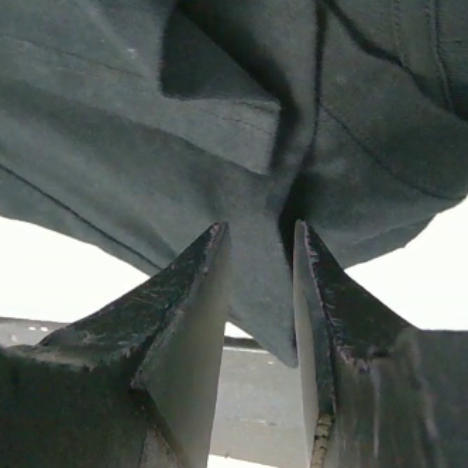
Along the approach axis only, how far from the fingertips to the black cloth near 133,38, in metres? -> 0.026
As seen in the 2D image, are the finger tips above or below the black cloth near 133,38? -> below
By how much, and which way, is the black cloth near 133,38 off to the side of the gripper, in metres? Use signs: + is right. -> -0.030
